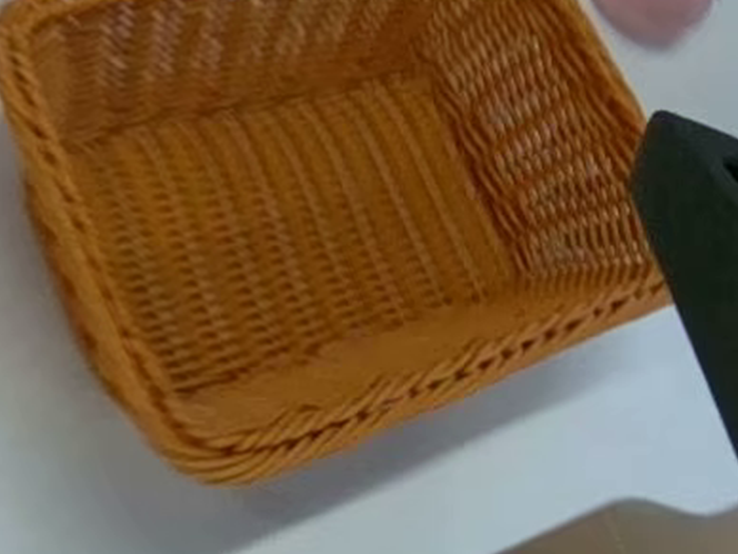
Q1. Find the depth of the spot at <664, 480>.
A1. 645 mm.

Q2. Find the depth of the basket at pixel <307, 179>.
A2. 583 mm.

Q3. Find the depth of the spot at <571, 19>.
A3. 585 mm.

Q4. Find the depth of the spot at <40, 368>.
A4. 480 mm.

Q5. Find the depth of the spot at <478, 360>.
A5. 489 mm.

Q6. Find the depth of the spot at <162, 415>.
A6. 398 mm.

